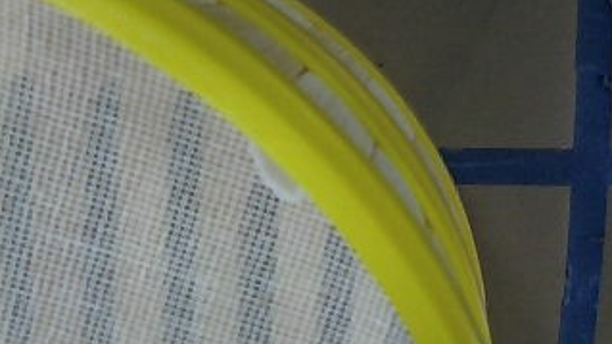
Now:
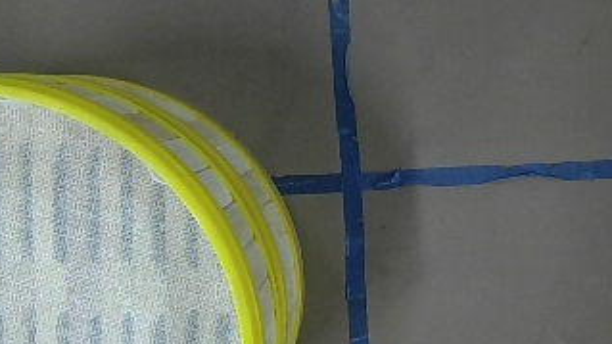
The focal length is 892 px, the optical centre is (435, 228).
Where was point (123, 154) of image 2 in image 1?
[180, 103]
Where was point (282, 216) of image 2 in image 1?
[464, 228]
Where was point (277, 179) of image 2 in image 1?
[448, 154]
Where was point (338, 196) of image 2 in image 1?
[562, 194]
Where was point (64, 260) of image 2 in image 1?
out of view
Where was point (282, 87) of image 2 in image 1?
out of view
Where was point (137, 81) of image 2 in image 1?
out of view
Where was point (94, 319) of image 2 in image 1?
out of view
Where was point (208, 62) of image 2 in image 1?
out of view
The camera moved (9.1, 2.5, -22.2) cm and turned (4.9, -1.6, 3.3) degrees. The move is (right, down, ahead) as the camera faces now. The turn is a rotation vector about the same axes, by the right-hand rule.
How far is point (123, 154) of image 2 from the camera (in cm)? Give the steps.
Match in image 1: (180, 103)
Lens distortion: small
With the camera's turn undone = (180, 103) rotated by (-4.9, 1.6, -3.3) degrees = (204, 195)
Shift in x = 204 - 123 = 81 px
Pixels from centre = 204 - 435 = -231 px
Depth = (focal length * move right - pixels from centre * move ahead) / shift = (892 * 9.1 - (-231) * (-22.2)) / 81 = (8117.2 - 5128.2) / 81 = 2989 / 81 = 36.9 cm
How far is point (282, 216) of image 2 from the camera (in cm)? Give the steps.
Match in image 1: (464, 228)
Lens distortion: small
With the camera's turn undone = (464, 228) rotated by (-4.9, 1.6, -3.3) degrees = (491, 302)
Shift in x = 491 - 282 = 209 px
Pixels from centre = 491 - 435 = 56 px
Depth = (focal length * move right - pixels from centre * move ahead) / shift = (892 * 9.1 - 56 * (-22.2)) / 209 = (8117.2 - (-1243.2)) / 209 = 9360.4 / 209 = 44.8 cm
